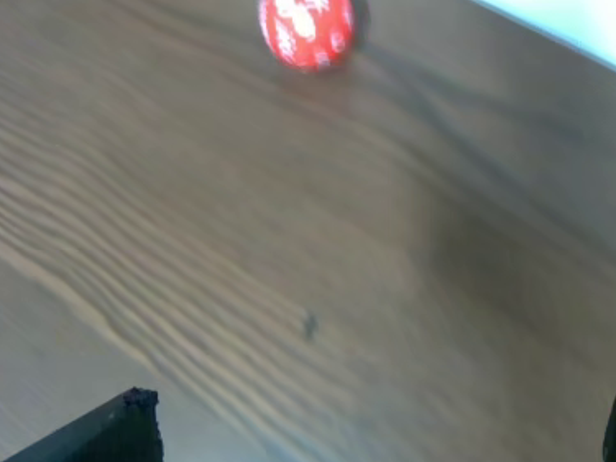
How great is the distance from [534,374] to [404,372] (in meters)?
0.079

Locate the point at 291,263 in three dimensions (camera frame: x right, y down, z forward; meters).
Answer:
(-0.009, 0.021, 0.351)

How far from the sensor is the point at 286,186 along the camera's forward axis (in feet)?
1.215

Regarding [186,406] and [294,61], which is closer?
[186,406]

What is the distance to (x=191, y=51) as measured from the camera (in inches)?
16.45

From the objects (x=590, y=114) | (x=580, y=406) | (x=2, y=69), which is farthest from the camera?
(x=2, y=69)

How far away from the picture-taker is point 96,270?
1.200 feet

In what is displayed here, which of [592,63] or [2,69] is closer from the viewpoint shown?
[592,63]

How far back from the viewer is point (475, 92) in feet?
1.239

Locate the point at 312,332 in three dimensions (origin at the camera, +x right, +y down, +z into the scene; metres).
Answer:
(0.004, 0.063, 0.334)

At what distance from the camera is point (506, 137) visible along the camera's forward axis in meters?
0.363

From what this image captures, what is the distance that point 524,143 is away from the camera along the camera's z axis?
359mm

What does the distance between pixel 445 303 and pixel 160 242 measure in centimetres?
19.1

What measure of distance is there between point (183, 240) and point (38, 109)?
15.6 centimetres

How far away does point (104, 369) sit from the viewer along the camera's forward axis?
343 millimetres

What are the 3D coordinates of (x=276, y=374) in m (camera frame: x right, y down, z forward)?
(-0.018, 0.087, 0.328)

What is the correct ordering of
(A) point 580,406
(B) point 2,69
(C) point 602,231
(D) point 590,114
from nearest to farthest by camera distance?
(A) point 580,406
(C) point 602,231
(D) point 590,114
(B) point 2,69

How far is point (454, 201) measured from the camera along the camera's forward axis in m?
0.352

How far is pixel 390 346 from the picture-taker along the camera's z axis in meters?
0.325

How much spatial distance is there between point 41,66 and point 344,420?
1.123ft

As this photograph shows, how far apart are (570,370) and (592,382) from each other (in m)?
0.014

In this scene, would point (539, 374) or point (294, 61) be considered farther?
point (294, 61)

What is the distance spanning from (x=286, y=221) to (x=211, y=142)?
8.2 centimetres
